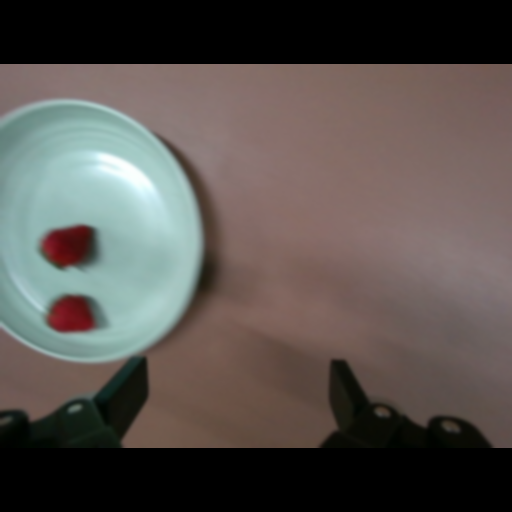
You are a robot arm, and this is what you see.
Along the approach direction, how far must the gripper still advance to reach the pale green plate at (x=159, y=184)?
8.4 cm
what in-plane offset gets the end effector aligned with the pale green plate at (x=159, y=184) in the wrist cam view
left 6.6 cm; up 11.3 cm
